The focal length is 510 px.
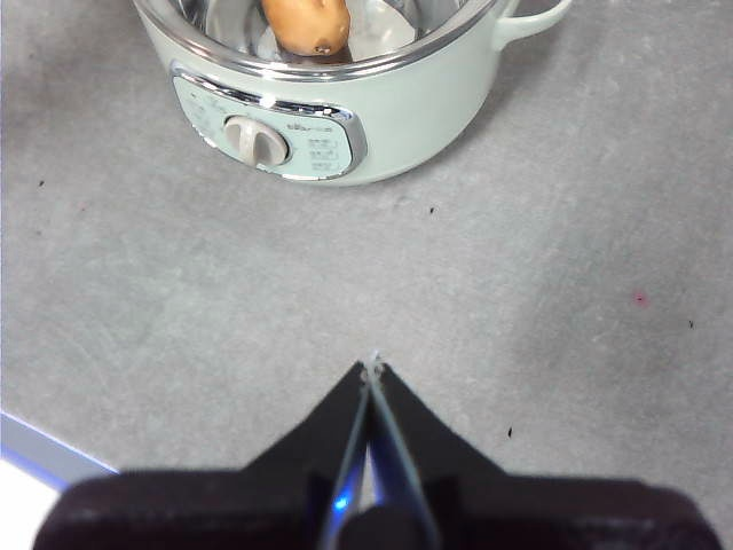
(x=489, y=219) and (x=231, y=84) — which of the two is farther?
(x=489, y=219)

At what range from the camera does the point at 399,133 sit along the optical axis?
1.066 feet

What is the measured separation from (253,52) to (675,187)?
338mm

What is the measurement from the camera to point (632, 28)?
43.9 centimetres

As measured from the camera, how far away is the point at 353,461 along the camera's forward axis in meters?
0.096

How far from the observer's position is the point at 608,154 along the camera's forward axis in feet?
1.319

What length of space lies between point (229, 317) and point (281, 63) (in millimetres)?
181

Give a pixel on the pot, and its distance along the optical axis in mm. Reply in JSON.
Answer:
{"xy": [401, 114], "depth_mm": 308}

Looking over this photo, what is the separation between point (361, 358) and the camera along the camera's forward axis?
0.358 m

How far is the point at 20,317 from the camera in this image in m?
0.370

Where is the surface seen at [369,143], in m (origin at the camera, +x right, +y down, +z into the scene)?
(-0.004, -0.081, 0.322)

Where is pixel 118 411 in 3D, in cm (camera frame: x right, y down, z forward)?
(-17.3, 9.3, 34.9)

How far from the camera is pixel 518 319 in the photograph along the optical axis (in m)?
0.364

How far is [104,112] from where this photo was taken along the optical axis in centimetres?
42.4

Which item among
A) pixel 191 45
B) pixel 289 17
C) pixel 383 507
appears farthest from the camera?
pixel 289 17

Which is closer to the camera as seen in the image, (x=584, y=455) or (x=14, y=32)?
(x=584, y=455)

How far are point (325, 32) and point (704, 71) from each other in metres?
0.314

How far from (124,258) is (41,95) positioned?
0.560ft

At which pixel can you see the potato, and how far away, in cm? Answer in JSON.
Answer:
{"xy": [305, 24], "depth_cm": 33.6}
